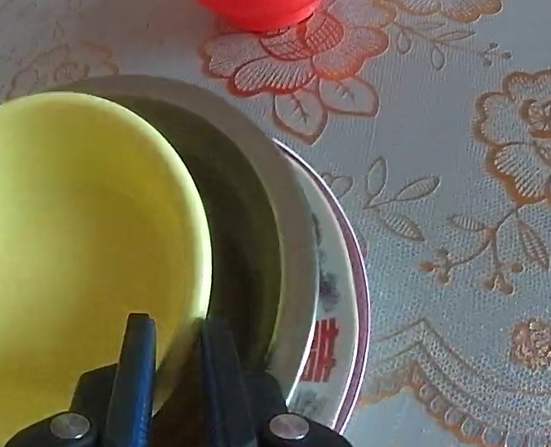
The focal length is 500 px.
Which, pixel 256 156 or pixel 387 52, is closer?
pixel 256 156

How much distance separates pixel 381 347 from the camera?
0.187m

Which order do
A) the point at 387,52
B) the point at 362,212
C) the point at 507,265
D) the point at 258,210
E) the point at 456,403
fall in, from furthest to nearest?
the point at 387,52 → the point at 362,212 → the point at 507,265 → the point at 456,403 → the point at 258,210

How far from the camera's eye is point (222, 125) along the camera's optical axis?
16.4 centimetres

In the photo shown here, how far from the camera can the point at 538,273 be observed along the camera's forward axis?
0.618 feet

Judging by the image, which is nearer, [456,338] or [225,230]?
[225,230]

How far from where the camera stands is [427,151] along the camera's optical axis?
8.87 inches

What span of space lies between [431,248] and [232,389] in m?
0.130

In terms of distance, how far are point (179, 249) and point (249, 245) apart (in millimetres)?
21

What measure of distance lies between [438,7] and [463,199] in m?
0.133

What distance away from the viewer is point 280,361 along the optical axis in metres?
0.124

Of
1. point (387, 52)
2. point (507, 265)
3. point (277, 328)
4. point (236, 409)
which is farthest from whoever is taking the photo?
point (387, 52)

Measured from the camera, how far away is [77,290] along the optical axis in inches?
6.67

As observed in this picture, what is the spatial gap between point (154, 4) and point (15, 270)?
0.232 meters

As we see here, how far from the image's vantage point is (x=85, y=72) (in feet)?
0.978

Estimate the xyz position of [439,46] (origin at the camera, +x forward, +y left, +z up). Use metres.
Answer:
(0.256, -0.094, 0.095)

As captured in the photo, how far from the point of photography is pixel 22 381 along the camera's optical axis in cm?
15.4

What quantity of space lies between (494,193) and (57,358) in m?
0.191

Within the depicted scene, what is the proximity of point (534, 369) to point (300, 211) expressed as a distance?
0.380ft

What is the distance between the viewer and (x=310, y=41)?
27.4 centimetres

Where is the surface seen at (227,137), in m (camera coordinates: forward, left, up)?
(0.161, 0.015, 0.028)

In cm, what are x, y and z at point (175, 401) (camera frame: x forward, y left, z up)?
(12.2, 2.4, -4.7)

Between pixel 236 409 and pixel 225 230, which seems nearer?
pixel 236 409
